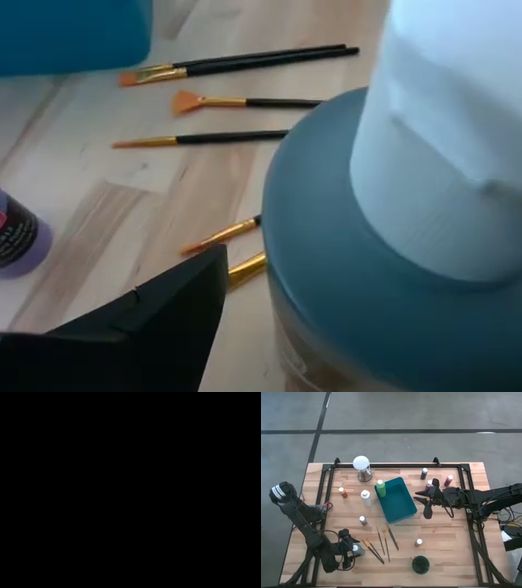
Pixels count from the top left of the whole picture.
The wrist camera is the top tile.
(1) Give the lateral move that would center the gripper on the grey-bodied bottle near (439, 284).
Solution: 1.2 cm to the right
